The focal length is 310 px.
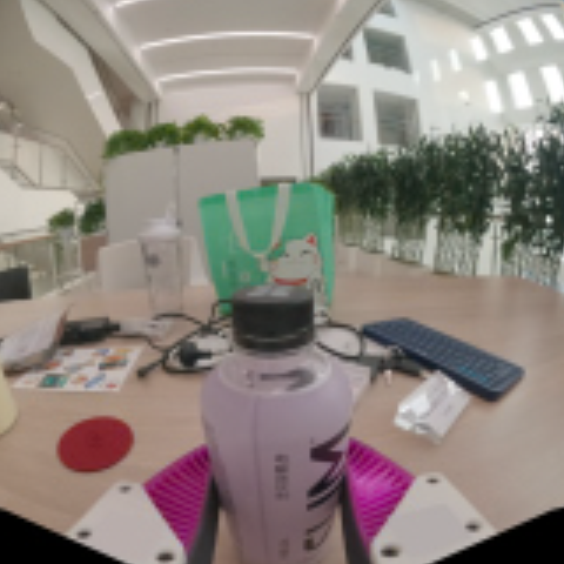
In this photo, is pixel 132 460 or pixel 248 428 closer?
pixel 248 428

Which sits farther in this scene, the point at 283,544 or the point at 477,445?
the point at 477,445

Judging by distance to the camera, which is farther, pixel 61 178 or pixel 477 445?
pixel 61 178

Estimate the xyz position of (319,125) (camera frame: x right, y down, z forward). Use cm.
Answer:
(82.4, -357.6, 628.5)

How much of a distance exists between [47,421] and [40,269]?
16.986 ft

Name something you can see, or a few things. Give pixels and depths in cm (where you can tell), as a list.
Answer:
- light wooden worktop [537, 421]
- green tote bag [262, 234]: 59.2 cm
- purple label [280, 438]: 8.0 cm
- flat red round disc [96, 442]: 23.6 cm

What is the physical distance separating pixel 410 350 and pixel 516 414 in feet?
0.646

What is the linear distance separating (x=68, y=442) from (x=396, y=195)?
3890 mm

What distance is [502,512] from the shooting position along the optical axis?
0.134 meters

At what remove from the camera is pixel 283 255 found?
597 millimetres

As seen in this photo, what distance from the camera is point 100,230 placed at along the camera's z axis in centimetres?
292.3

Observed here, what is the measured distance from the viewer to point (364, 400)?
0.325 meters

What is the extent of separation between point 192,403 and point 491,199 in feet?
9.638

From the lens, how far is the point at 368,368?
364 mm

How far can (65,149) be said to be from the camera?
14.654ft

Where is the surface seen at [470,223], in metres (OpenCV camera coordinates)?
(1.776, -0.605, 2.490)

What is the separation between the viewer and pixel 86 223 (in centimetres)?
288.1

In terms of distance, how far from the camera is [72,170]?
488.3cm
